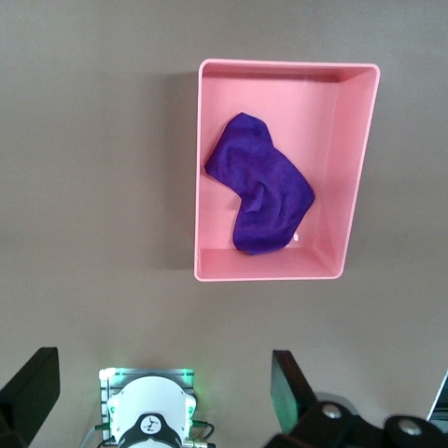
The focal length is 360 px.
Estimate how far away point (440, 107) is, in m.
0.589
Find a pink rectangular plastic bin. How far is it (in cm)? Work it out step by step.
Pixel: (315, 106)
Opposite edges: (197, 169), (360, 174)
Span in pixels = √((360 − 197)² + (174 − 169)²) = 163 px
Real span ≈ 24.9 cm
Depth = focal length × real span / span in pixels = 360 × 24.9 / 163 = 55.0 cm
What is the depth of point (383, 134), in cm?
60.0
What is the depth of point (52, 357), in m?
0.146
